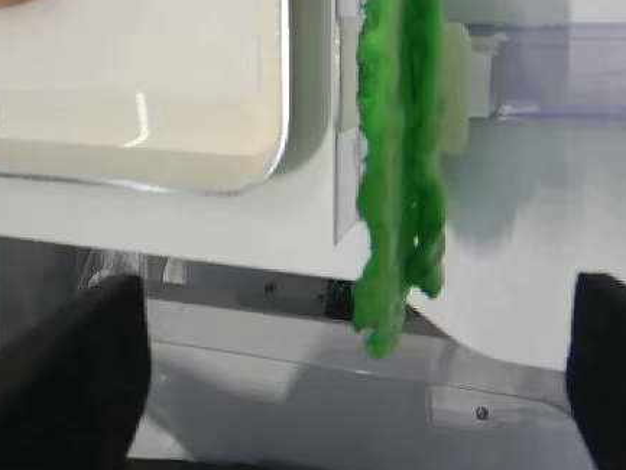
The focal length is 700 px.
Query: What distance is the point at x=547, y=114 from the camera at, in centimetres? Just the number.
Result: 24.5
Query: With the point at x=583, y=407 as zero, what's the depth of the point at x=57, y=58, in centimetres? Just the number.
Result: 19.8
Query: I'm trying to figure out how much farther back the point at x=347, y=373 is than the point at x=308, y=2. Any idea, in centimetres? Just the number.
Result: 31.3
